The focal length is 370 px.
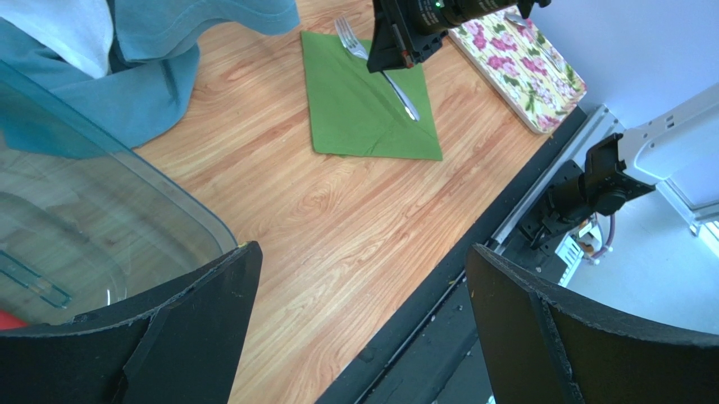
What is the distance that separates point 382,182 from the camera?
0.494 meters

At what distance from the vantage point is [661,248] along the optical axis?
2.169 ft

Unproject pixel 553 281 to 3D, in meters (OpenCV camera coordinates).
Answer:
(0.279, 0.113, 0.536)

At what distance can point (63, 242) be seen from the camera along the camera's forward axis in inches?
13.43

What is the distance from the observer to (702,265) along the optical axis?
688 millimetres

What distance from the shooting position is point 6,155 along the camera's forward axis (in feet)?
1.140

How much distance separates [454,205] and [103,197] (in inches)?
16.73

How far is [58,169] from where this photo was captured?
0.358 meters

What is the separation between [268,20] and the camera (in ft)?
1.097

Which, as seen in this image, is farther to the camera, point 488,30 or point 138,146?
point 488,30

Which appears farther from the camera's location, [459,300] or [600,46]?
[600,46]

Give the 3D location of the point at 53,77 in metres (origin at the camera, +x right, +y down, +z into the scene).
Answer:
(-0.301, -0.125, 0.349)

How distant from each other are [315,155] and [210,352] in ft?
1.264

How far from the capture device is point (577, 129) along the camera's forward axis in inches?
28.26

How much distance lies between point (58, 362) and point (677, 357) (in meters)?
0.086

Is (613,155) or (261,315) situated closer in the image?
(261,315)

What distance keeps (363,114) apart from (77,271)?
0.374 m

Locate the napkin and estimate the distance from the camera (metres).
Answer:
[363, 113], 0.518 metres
